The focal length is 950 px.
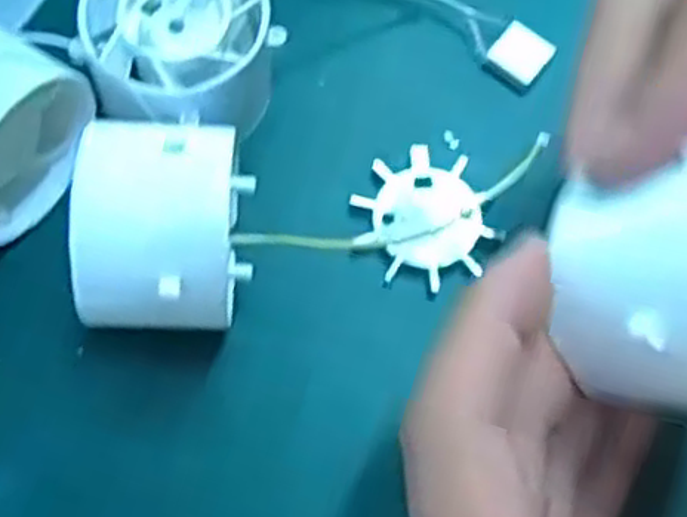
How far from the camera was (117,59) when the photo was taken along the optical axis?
0.798ft

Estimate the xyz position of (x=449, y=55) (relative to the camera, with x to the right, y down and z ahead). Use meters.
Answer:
(0.032, -0.061, 0.290)

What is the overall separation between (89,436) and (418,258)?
0.099 m

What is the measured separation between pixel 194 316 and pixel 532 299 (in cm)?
8.4

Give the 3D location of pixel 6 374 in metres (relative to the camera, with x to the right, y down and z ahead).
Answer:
(-0.088, 0.030, 0.241)

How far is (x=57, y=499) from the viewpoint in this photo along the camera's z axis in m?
0.233

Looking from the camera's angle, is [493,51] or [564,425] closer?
[564,425]

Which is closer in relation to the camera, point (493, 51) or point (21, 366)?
point (21, 366)

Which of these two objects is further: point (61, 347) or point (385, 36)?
point (385, 36)

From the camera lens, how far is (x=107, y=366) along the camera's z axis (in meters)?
0.248

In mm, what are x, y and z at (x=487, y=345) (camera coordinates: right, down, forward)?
(26, 16, 177)

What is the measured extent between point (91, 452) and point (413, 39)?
154 millimetres

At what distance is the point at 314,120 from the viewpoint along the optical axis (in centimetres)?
27.7

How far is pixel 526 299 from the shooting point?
18.4 centimetres

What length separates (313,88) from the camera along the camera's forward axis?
0.282 meters

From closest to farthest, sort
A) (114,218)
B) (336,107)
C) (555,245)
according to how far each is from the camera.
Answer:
(555,245) < (114,218) < (336,107)

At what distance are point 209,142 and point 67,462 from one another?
0.089 metres

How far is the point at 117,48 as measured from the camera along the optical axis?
0.243 metres

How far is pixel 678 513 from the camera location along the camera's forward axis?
0.826 ft

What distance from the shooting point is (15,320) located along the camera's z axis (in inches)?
9.66

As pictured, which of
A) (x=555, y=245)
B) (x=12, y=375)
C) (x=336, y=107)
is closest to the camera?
(x=555, y=245)

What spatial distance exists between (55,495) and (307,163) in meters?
0.113
